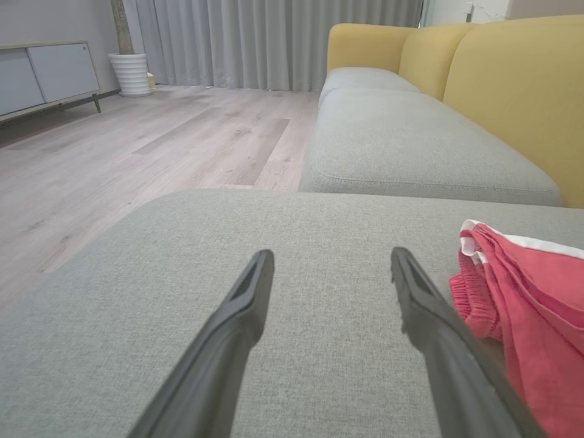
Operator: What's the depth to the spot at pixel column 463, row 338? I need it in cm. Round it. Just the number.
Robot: 6
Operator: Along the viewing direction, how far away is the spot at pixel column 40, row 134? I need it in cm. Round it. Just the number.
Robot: 201
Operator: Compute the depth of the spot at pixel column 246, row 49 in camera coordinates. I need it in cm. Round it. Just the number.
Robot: 346
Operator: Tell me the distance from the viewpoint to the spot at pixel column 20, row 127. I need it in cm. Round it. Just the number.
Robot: 216
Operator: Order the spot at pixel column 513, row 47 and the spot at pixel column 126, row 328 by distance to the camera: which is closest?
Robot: spot at pixel column 126, row 328
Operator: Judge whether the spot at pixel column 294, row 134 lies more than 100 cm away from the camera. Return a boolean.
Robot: True
